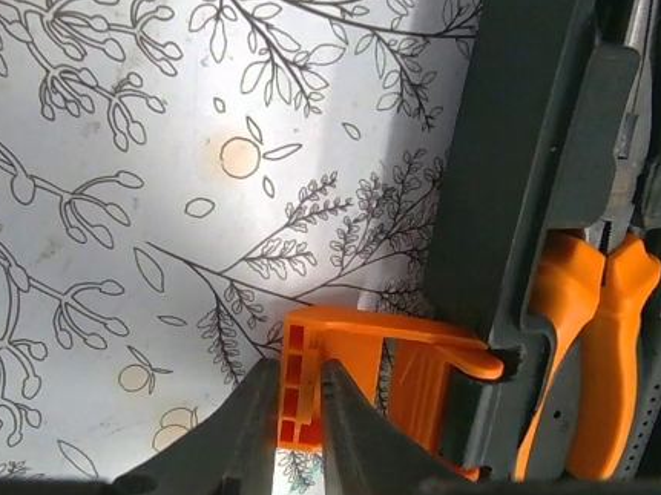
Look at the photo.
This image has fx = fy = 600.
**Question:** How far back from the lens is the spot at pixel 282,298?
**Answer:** That's 14.3 cm.

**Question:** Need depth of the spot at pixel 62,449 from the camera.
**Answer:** 12.7 cm from the camera.

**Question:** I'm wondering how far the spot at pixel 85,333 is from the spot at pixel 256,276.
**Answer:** They're about 4.0 cm apart.

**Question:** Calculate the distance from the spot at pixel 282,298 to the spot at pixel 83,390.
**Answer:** 4.9 cm or so.

